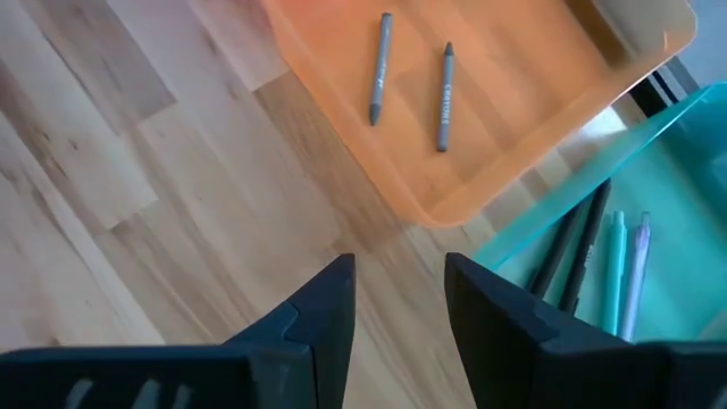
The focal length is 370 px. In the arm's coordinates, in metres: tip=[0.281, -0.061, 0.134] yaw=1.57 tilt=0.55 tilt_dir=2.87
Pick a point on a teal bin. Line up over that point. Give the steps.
Teal bin: at (662, 163)
Where the gripper would land: (351, 268)
Offset right in the image ≈ 0.273 m
Offset up in the image ≈ 0.091 m
Image right, in the arm's axes = (cos(yaw), sin(yaw)) = (cos(1.57), sin(1.57)) = (0.001, 1.000)
Image up, in the arm's axes = (-sin(yaw), cos(yaw)) = (-1.000, 0.001)
Move = offset right × image right + offset up × image up = 0.273 × (0.001, 1.000) + 0.091 × (-1.000, 0.001) = (-0.091, 0.273) m
New position = tip + move = (0.281, -0.061) + (-0.091, 0.273) = (0.190, 0.212) m
Length of the move = √((-0.091)² + 0.273²) = 0.288 m
Already lined up (within 0.02 m)? 0.288 ≥ 0.02, so no
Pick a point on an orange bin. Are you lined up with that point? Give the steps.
Orange bin: at (553, 55)
Where the gripper would land: (351, 268)
Offset right in the image ≈ 0.173 m
Offset up in the image ≈ 0.180 m
Image right, in the arm's axes = (cos(yaw), sin(yaw)) = (cos(1.57), sin(1.57)) = (0.001, 1.000)
Image up, in the arm's axes = (-sin(yaw), cos(yaw)) = (-1.000, 0.001)
Move = offset right × image right + offset up × image up = 0.173 × (0.001, 1.000) + 0.180 × (-1.000, 0.001) = (-0.180, 0.173) m
New position = tip + move = (0.281, -0.061) + (-0.180, 0.173) = (0.101, 0.112) m
Length of the move = √((-0.180)² + 0.173²) = 0.250 m
Lined up (within 0.02 m)? 0.250 ≥ 0.02, so no
